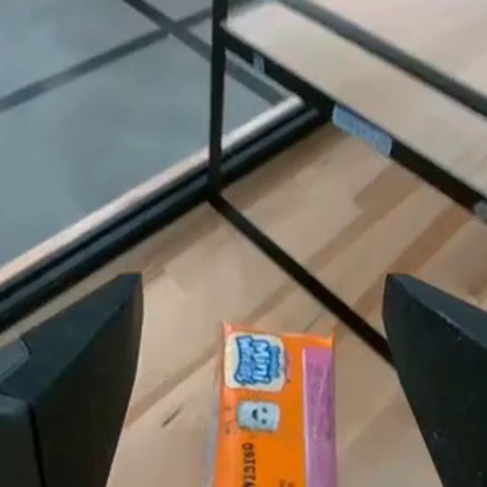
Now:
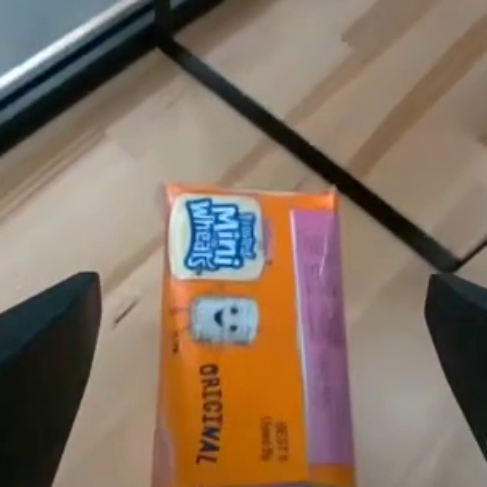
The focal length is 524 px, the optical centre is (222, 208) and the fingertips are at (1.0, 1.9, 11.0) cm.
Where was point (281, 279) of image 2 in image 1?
[295, 392]
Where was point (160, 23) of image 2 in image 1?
[211, 183]
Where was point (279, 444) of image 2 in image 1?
out of view
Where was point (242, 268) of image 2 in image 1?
[270, 383]
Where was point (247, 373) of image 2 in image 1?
[271, 450]
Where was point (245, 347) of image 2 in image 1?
[271, 434]
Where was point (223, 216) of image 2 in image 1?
[259, 348]
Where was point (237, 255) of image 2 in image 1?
[267, 374]
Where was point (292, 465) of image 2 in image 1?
out of view
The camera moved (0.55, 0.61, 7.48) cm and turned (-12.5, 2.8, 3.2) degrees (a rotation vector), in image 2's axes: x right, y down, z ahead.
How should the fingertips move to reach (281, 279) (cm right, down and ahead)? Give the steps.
Same point in image 1: (295, 392)
Lens distortion: small, but the parallax is too slight for a reliable depth
Depth ≈ 11.0 cm
Right of the camera = (x − centre x) × depth ÷ focal length = (281 − 222) × 11.0 ÷ 524 = 1.2 cm
Down from the camera = (y − centre y) × depth ÷ focal length = (279 − 208) × 11.0 ÷ 524 = 1.5 cm
Offset = (right, down, depth) − fingertips = (1.2, 1.5, 11.0) − (1.0, 1.9, 11.0) = (0.2, -0.4, 0.0) cm
Between the fingers? yes
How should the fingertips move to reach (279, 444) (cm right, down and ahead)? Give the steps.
Same point in image 1: out of view, so can't triangulate
Depth ≈ 9.4 cm
Right of the camera = (x − centre x) × depth ÷ focal length = (279 − 222) × 9.4 ÷ 524 = 1.0 cm
Down from the camera = (y − centre y) × depth ÷ focal length = (444 − 208) × 9.4 ÷ 524 = 4.2 cm
Offset = (right, down, depth) − fingertips = (1.0, 4.2, 9.4) − (1.0, 1.9, 11.0) = (0.0, 2.3, -1.6) cm
Between the fingers? maybe
